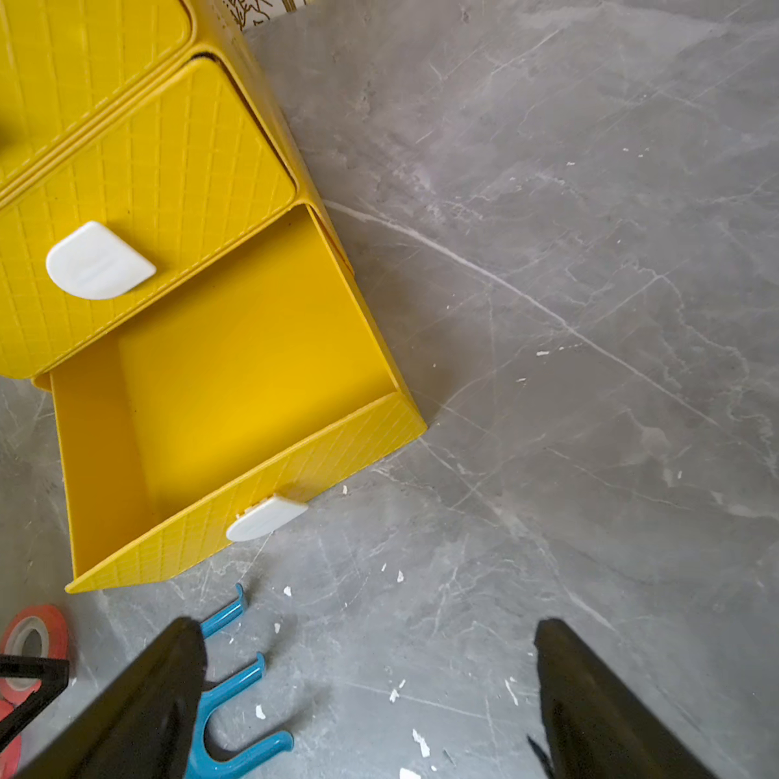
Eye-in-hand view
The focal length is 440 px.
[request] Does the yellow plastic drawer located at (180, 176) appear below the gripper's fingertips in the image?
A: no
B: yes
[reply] A: no
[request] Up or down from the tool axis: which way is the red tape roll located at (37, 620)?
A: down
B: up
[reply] A: down
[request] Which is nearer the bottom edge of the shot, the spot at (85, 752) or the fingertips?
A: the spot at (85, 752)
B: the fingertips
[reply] A: the spot at (85, 752)
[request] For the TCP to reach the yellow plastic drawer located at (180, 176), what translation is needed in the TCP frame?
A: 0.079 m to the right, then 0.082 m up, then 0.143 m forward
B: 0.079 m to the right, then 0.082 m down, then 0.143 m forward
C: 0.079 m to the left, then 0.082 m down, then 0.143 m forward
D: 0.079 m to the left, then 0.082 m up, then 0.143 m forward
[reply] D: 0.079 m to the left, then 0.082 m up, then 0.143 m forward
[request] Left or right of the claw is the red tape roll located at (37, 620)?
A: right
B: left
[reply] B: left
